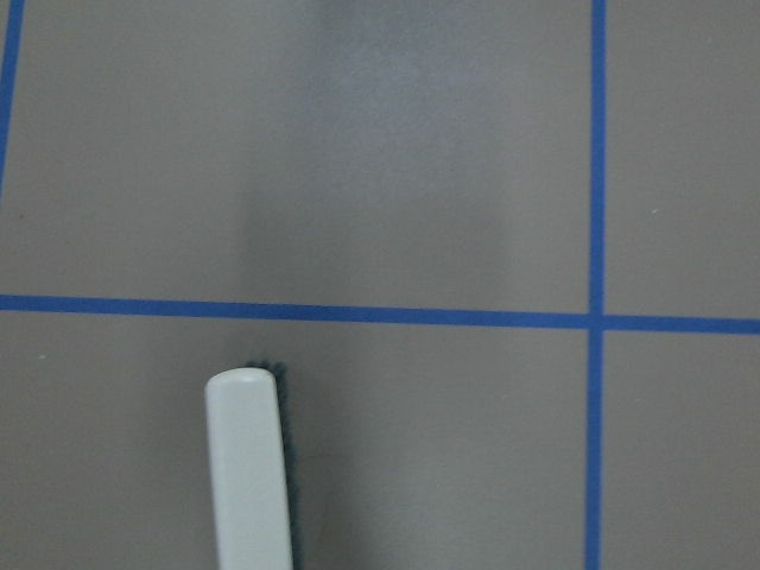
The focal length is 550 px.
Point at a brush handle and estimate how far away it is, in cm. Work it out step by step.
Location: (249, 489)
Edge pixels: (212, 473), (283, 467)
Apparent size = √((283 − 212)² + (473 − 467)²) = 71 px
Actual size ≈ 3.8 cm
Distance from the camera = focal length × actual size / apparent size = 550 × 3.8 / 71 = 29.4 cm
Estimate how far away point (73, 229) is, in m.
0.357
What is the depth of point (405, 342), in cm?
35.4
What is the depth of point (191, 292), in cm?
35.5
